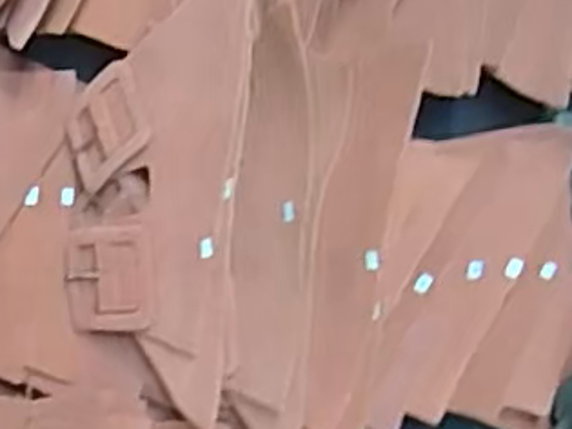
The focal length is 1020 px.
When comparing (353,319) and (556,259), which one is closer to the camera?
(353,319)

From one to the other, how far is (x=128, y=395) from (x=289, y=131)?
140mm

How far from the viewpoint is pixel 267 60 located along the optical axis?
400 mm

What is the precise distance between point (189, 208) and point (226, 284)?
35mm

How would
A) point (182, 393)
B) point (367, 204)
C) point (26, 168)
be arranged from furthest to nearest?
point (26, 168) > point (182, 393) > point (367, 204)

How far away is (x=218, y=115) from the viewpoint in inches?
16.48

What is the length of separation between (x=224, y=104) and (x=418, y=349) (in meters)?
0.14

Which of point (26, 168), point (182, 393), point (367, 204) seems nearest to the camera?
point (367, 204)

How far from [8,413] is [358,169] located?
0.18 metres

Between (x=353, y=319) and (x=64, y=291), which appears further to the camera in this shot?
(x=64, y=291)

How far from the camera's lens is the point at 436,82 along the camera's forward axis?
1.604 feet

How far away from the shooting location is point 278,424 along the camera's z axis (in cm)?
41.9

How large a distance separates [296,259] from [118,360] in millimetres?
110

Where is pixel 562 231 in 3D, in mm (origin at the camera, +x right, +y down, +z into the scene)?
(124, 8, 484)

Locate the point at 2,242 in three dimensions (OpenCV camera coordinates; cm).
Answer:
(-13.1, 1.3, 46.3)

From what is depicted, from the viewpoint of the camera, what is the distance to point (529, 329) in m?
0.47

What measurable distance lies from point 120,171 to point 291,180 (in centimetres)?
9.7

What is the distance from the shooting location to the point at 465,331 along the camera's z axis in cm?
46.5

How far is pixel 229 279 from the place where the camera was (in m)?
0.42

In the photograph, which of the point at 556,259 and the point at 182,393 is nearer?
the point at 182,393

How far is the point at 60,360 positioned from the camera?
45.9 cm

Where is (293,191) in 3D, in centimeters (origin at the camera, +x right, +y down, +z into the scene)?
(0.2, -0.9, 39.9)

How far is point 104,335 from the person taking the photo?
1.515 ft
